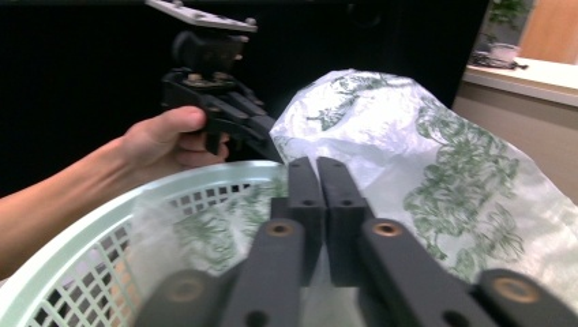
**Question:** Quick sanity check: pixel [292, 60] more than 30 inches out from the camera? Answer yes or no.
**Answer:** yes

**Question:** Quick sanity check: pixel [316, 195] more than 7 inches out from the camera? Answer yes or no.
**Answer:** no

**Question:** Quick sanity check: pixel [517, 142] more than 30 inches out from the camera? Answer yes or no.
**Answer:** yes

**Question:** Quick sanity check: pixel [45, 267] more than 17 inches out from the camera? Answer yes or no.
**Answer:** no

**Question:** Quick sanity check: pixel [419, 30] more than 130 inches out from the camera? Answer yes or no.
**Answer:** no

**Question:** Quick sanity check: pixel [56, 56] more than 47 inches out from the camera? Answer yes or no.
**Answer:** no

